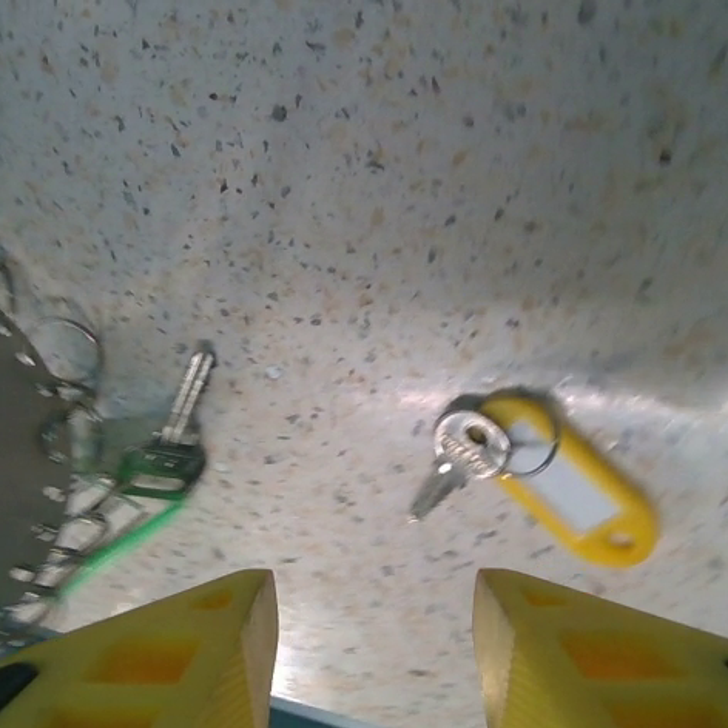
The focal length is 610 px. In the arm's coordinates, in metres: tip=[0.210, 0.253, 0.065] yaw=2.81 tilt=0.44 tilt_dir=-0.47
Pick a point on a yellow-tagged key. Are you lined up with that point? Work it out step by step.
Yellow-tagged key: at (565, 483)
Where the gripper would land: (473, 442)
Gap right in the image ≈ 0.021 m
Gap up in the image ≈ -0.006 m
Image right, in the arm's axes = (cos(yaw), sin(yaw)) = (cos(2.81), sin(2.81)) = (-0.946, 0.326)
Image up, in the arm's axes = (-sin(yaw), cos(yaw)) = (-0.326, -0.946)
Move = gap right × image right + gap up × image up = 0.021 × (-0.946, 0.326) + (-0.006) × (-0.326, -0.946) = (-0.018, 0.013) m
Goal = tip + move = (0.210, 0.253) + (-0.018, 0.013) = (0.192, 0.266) m
Distance to move = √((-0.018)² + 0.013²) = 0.022 m
Lined up (within 0.02 m)? 0.022 ≥ 0.02, so no
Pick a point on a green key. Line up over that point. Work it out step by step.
Green key: at (171, 440)
Where the gripper would land: (473, 442)
Gap right in the image ≈ -0.093 m
Gap up in the image ≈ -0.021 m
Image right, in the arm's axes = (cos(yaw), sin(yaw)) = (cos(2.81), sin(2.81)) = (-0.946, 0.326)
Image up, in the arm's axes = (-sin(yaw), cos(yaw)) = (-0.326, -0.946)
Move = gap right × image right + gap up × image up = -0.093 × (-0.946, 0.326) + (-0.021) × (-0.326, -0.946) = (0.095, -0.010) m
Goal = tip + move = (0.210, 0.253) + (0.095, -0.010) = (0.305, 0.243) m
Distance to move = √(0.095² + (-0.010)²) = 0.096 m
Lined up before the move (within 0.02 m)? 0.096 ≥ 0.02, so no
